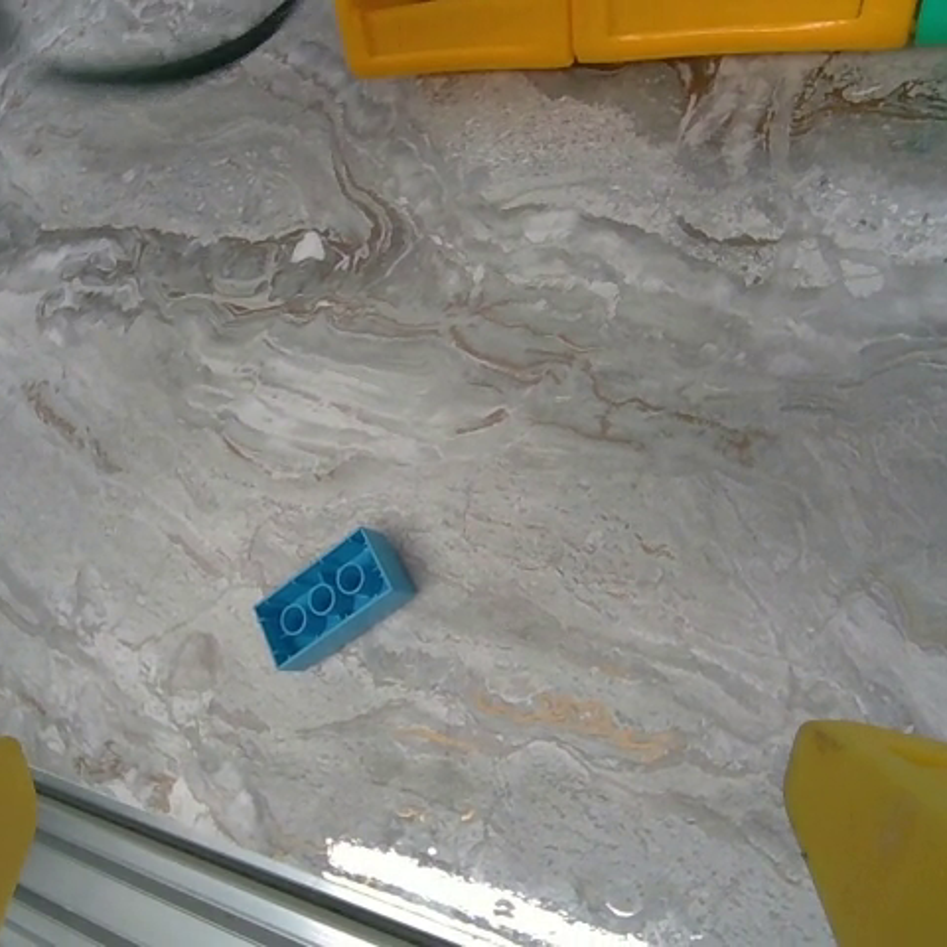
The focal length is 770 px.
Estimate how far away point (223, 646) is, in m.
0.368
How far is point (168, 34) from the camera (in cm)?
52.1
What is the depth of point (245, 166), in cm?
44.7
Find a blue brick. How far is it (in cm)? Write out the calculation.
Location: (356, 582)
Endpoints: (268, 646), (396, 555)
Apparent span = √((396 − 268)² + (646 − 555)²) = 157 px
Actual span ≈ 6.8 cm
Distance from the camera = focal length × actual span ÷ apparent span = 770 × 6.8 ÷ 157 = 33.4 cm
